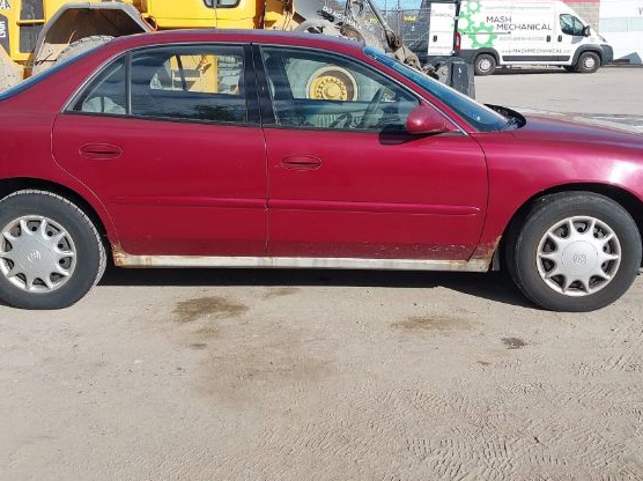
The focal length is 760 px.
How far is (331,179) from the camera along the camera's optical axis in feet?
13.5

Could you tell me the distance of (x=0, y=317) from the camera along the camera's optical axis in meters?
4.24

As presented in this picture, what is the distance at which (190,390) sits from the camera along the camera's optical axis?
345cm

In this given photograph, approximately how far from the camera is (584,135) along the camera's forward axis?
172 inches

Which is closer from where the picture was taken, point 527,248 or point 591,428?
point 591,428

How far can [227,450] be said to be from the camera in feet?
9.84

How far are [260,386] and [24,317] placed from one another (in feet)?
5.21

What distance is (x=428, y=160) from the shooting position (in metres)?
4.10

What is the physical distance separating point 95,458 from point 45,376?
79cm

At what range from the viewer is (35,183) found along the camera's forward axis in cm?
429

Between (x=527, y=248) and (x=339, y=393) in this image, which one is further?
(x=527, y=248)

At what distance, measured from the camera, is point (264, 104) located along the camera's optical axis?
4.20 metres

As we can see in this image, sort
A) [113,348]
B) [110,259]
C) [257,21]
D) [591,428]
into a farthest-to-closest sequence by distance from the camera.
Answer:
[257,21] > [110,259] > [113,348] > [591,428]

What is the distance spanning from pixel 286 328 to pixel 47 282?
139 cm

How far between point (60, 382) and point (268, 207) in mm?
1391

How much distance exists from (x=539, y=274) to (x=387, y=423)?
4.99ft

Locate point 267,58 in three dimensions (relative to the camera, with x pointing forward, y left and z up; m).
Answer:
(4.27, 0.31, 1.04)

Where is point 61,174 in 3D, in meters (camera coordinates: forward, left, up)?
(4.16, 1.43, 0.37)

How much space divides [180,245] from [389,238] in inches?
46.2

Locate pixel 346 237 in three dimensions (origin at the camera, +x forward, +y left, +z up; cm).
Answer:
(422, -14, 2)

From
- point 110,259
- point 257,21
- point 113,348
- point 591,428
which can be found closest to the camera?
point 591,428

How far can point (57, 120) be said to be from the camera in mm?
4170

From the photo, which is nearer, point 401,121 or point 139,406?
point 139,406
